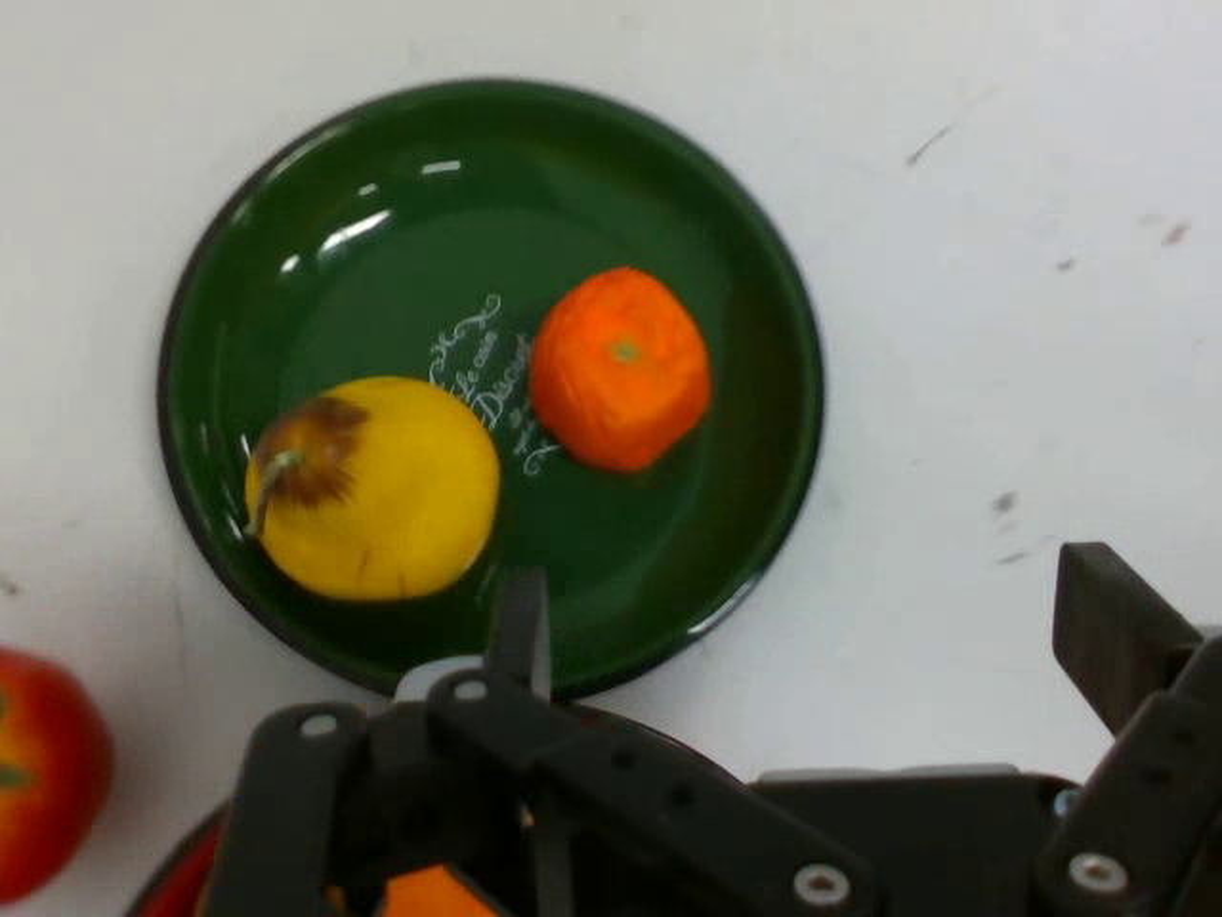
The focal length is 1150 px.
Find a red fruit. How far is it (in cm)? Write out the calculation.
Pixel: (41, 774)
Endpoints: (56, 665), (56, 874)
Size in the image = 874 − 665 = 209 px
Physical size ≈ 6.3 cm
Depth = focal length × physical size / size in the image = 1150 × 6.3 / 209 = 34.7 cm
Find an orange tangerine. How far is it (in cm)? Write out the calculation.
Pixel: (619, 369)
Endpoints: (554, 306), (684, 436)
Size in the image = √((684 − 554)² + (436 − 306)²) = 184 px
Physical size ≈ 6.1 cm
Depth = focal length × physical size / size in the image = 1150 × 6.1 / 184 = 38.1 cm
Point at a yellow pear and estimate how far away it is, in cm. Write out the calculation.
Pixel: (371, 488)
Endpoints: (372, 379), (372, 602)
Size in the image = 602 − 379 = 223 px
Physical size ≈ 6.9 cm
Depth = focal length × physical size / size in the image = 1150 × 6.9 / 223 = 35.6 cm
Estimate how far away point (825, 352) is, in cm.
43.3
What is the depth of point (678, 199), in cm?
42.8
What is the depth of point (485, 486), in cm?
36.6
